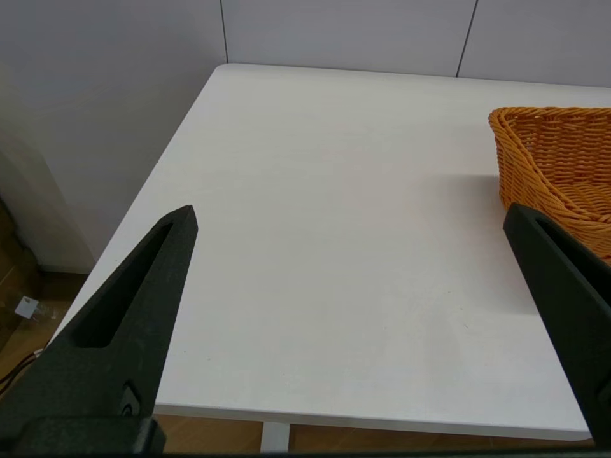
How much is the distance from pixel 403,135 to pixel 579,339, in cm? Approx. 49.6 cm
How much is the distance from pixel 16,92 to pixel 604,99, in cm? Approx. 104.4 cm
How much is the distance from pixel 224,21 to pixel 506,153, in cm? Approx. 50.1 cm
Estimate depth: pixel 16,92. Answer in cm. Approx. 79.2 cm
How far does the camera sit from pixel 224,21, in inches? Approx. 26.3 in
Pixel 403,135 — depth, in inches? Approx. 21.6 in
